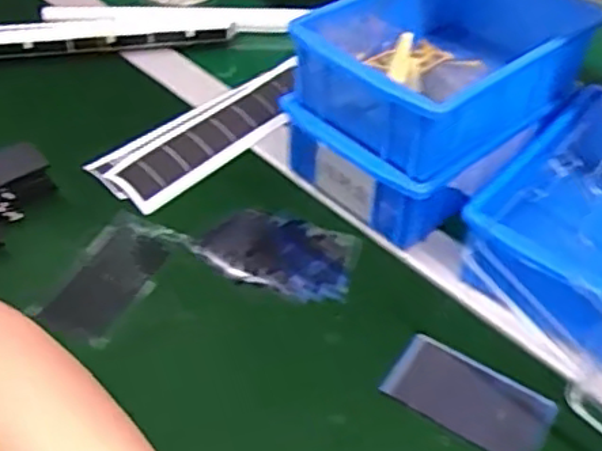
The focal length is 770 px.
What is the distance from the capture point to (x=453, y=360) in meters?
0.478

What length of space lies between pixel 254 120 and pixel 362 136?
13.9cm

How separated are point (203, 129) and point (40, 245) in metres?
0.159

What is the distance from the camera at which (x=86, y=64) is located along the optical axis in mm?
677

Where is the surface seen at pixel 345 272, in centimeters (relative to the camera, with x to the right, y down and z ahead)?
(3.1, 3.2, 53.3)

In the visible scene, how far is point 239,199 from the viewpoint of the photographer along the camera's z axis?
0.573 m

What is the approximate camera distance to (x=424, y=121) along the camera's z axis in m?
0.479

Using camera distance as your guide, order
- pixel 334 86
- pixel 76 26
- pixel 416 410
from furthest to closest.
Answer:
pixel 76 26
pixel 334 86
pixel 416 410

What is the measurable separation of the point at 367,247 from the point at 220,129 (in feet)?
0.518

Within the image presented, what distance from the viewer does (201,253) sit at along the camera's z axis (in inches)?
20.81

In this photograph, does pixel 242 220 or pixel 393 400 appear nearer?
pixel 393 400

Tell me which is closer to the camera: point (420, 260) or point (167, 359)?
point (167, 359)

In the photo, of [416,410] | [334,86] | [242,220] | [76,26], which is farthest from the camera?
[76,26]

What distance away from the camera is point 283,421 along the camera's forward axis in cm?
43.8

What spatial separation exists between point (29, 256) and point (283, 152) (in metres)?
0.212

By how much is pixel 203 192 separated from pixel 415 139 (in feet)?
0.563

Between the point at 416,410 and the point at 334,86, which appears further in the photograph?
the point at 334,86

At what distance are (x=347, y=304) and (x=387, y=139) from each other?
11.1 cm

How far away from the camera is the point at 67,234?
0.540 m

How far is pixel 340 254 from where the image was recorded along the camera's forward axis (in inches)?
21.33

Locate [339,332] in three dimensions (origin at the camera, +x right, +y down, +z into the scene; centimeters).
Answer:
(2.3, 6.6, 48.4)

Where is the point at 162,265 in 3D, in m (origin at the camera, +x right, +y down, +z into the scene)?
(-0.095, 0.027, 0.526)

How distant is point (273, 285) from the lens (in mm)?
514
